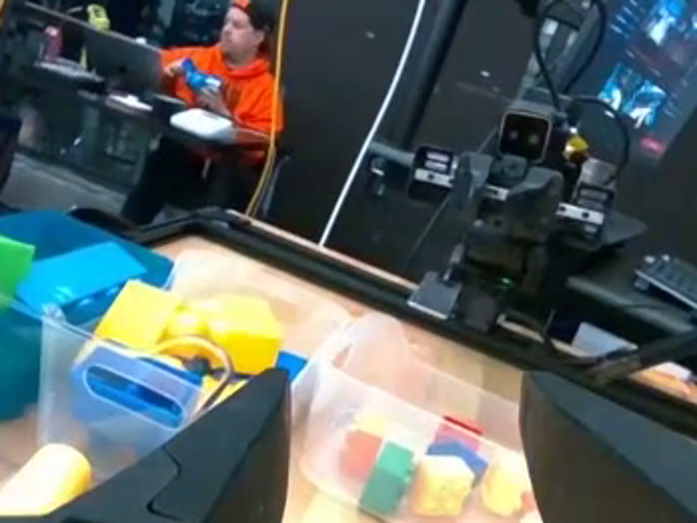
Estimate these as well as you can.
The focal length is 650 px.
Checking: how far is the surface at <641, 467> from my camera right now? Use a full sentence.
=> The image puts the surface at <641, 467> at a depth of 7.0 cm.
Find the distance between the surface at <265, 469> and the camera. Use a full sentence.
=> The camera is separated from the surface at <265, 469> by 8.1 cm.
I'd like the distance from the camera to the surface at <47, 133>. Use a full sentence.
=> In this image, the depth of the surface at <47, 133> is roughly 369.8 cm.
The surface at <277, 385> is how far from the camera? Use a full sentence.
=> The surface at <277, 385> is at a depth of 9.5 cm.
